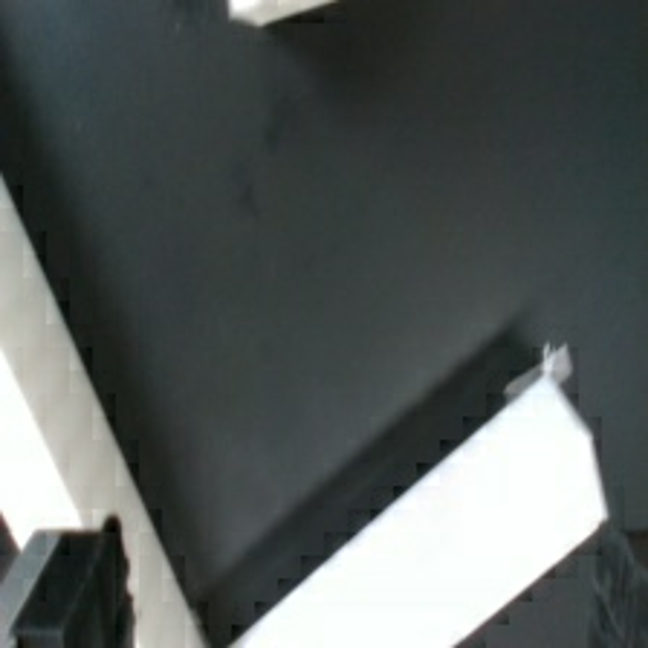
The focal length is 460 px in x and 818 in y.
| point (525, 536) depth value | 154 mm |
| point (452, 56) distance from point (626, 455) | 117 mm |
| nearer the camera, point (47, 108) or point (626, 455) | Point (47, 108) |
| point (209, 215) distance from viewpoint | 160 mm |
